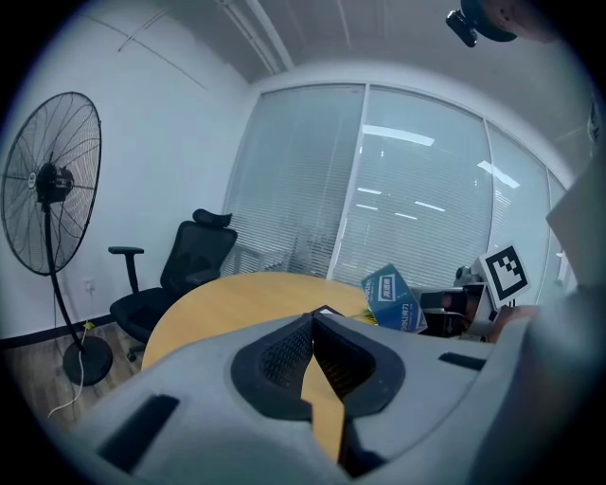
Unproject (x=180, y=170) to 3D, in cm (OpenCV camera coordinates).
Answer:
(-98.9, -57.9, 84.5)

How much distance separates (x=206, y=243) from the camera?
3.084 ft

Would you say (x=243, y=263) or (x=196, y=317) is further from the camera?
(x=243, y=263)

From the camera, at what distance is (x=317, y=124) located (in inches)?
36.07

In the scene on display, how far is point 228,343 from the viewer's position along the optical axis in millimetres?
65

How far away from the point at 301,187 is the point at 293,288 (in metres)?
0.689

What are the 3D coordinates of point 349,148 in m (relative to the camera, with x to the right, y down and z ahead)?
(0.307, -0.655, 0.858)

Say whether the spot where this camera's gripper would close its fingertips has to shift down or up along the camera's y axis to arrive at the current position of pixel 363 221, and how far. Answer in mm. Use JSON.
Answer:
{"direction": "up", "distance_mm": 190}

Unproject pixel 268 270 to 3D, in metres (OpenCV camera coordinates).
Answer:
(-0.287, 0.213, 1.080)

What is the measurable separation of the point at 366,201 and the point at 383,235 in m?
0.234

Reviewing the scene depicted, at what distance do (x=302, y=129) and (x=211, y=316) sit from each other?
1.290 m

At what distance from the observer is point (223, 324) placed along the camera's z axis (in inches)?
12.77

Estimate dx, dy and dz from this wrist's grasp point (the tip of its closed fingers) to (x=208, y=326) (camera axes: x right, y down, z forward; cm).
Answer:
(-25.6, 16.1, 18.7)

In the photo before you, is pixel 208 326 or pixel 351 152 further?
pixel 351 152

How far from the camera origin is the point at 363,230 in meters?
0.850

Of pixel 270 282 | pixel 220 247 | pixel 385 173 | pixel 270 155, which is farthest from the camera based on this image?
pixel 270 155

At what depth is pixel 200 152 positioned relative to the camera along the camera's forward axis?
916 millimetres

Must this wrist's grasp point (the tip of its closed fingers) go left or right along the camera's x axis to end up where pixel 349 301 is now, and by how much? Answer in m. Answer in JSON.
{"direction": "right", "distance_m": 0.202}

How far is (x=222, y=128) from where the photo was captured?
0.975 m

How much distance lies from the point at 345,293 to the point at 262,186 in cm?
97.0

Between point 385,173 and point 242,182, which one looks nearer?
point 385,173

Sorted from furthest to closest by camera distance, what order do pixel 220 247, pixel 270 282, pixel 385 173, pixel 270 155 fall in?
pixel 270 155, pixel 220 247, pixel 385 173, pixel 270 282

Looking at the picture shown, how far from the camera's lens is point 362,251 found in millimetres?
855

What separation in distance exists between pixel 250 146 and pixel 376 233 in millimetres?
1265

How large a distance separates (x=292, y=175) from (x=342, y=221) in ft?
1.640

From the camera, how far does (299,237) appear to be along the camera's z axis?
0.991m

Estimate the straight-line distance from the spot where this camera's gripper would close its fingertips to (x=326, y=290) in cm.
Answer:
64.6
